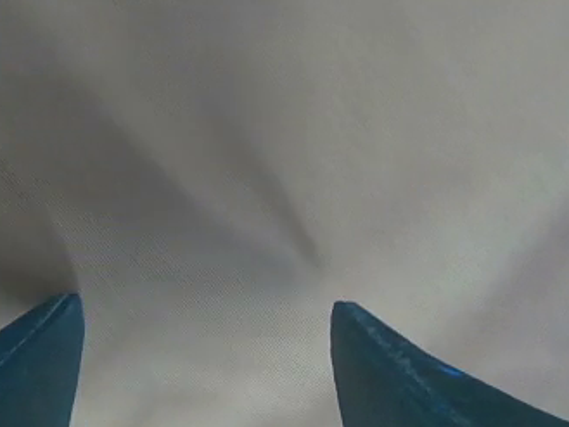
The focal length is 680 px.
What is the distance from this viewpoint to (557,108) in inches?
6.07

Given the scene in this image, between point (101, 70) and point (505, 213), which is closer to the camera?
point (101, 70)

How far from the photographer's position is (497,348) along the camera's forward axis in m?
0.192

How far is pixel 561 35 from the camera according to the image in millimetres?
145

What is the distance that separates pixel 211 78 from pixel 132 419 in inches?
3.67

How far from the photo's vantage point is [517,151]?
15.8 centimetres

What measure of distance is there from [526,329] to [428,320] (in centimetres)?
3.1

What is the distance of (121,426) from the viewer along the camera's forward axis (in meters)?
0.172

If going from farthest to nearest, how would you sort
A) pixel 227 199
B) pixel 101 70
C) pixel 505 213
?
1. pixel 505 213
2. pixel 227 199
3. pixel 101 70

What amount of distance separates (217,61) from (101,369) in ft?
0.263

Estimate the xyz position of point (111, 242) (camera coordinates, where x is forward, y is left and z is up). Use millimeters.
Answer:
(143, 37, -6)

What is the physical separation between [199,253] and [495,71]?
0.073 m

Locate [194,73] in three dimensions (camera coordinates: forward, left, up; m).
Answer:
(0.128, 0.017, 0.026)

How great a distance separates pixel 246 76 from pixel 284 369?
0.080 metres

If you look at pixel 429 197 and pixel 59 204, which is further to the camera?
pixel 429 197

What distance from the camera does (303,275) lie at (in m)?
0.161

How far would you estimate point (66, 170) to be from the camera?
13.1 centimetres

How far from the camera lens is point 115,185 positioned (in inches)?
5.36

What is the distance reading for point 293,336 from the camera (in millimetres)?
170

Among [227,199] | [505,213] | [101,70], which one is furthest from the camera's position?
[505,213]

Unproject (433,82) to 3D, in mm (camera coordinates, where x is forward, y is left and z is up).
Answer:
(143, -30, 27)
